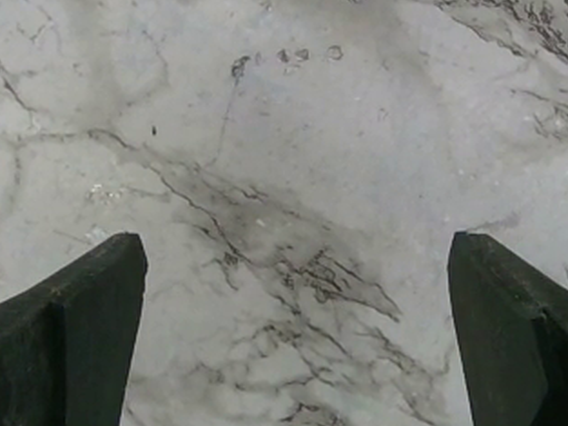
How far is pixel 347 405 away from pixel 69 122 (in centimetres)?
15.1

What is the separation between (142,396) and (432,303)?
117mm

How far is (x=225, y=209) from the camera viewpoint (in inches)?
10.73

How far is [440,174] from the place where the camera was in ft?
0.858

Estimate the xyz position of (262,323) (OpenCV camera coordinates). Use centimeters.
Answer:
(-0.8, 4.2, 27.6)

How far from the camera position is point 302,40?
26.2 centimetres

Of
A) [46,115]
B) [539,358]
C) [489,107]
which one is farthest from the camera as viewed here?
[46,115]

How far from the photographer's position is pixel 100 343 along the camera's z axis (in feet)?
0.403

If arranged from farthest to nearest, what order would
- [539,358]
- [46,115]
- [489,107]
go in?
[46,115], [489,107], [539,358]

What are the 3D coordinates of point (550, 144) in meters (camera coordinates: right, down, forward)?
(0.098, -0.025, 0.255)

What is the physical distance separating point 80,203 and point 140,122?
0.129 ft

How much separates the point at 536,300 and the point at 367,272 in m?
0.167

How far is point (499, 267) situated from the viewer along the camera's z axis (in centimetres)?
11.8

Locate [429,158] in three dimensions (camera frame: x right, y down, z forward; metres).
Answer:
(0.054, -0.020, 0.261)

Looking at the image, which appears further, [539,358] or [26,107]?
[26,107]

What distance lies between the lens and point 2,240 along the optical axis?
28.5cm

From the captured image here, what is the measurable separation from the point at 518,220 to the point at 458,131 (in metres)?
0.040

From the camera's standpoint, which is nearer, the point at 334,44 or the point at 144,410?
the point at 334,44

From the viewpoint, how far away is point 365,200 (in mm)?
266

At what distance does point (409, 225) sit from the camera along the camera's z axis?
265 millimetres

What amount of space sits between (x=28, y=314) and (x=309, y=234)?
0.175 m

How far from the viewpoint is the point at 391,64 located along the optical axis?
0.849 ft

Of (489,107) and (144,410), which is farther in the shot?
(144,410)
